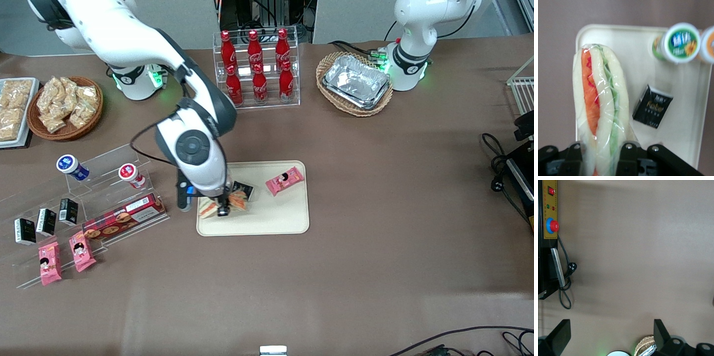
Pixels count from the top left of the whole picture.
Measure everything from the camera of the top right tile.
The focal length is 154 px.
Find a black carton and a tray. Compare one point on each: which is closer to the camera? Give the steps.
Black carton: pixel (652, 106), depth ≈ 29.1 cm
Tray: pixel (687, 116), depth ≈ 32.5 cm
Depths: 29.1 < 32.5
Closer: black carton
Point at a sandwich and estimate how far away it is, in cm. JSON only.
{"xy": [600, 104], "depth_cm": 13.5}
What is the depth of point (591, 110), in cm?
13.5
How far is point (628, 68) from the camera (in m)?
0.307
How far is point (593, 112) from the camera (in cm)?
13.4
